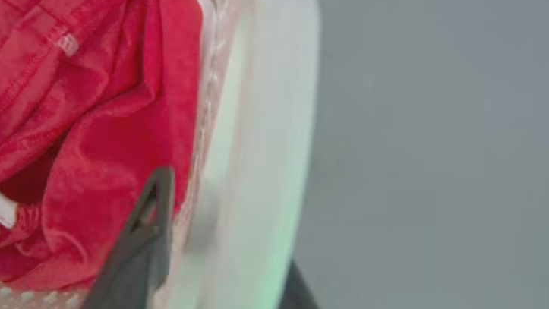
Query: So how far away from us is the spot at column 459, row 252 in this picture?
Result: 0.248 m.
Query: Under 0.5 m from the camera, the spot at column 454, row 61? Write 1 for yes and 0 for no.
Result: 1
